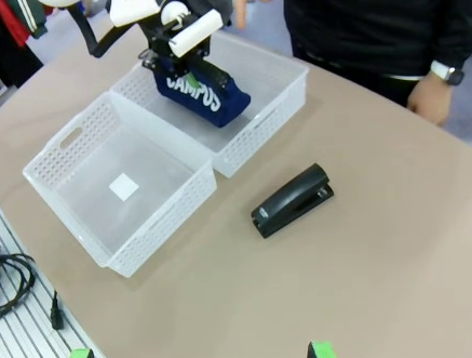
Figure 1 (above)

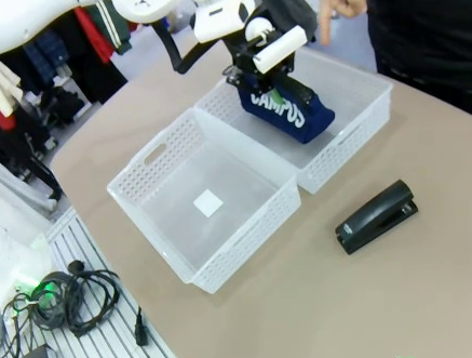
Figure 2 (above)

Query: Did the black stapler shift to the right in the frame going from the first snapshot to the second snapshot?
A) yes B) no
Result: A
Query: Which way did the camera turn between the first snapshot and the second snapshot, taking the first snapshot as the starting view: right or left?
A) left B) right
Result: A
